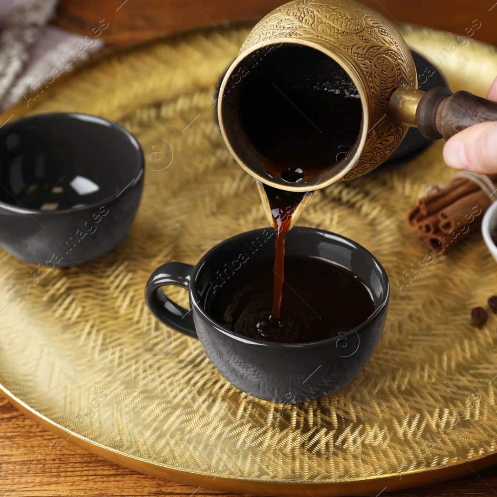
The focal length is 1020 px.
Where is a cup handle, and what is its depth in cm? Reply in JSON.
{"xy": [166, 303], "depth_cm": 44.2}
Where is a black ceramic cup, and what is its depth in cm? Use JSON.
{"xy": [270, 357], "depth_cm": 39.1}
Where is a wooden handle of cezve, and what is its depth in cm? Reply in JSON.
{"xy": [459, 112], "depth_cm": 39.5}
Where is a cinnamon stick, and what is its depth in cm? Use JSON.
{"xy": [454, 212], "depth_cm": 51.2}
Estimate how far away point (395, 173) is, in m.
0.57
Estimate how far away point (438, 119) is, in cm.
39.8
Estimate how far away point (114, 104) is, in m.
0.62
